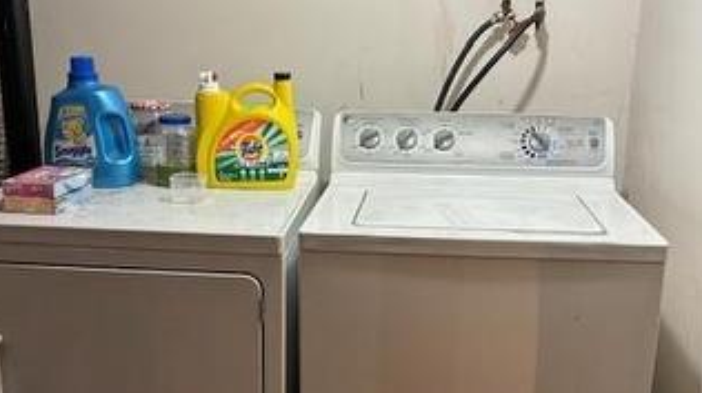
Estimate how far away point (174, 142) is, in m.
1.80
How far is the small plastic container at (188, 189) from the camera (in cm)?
172.6
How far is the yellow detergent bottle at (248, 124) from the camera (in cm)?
175.5
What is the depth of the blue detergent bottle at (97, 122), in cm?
176.7
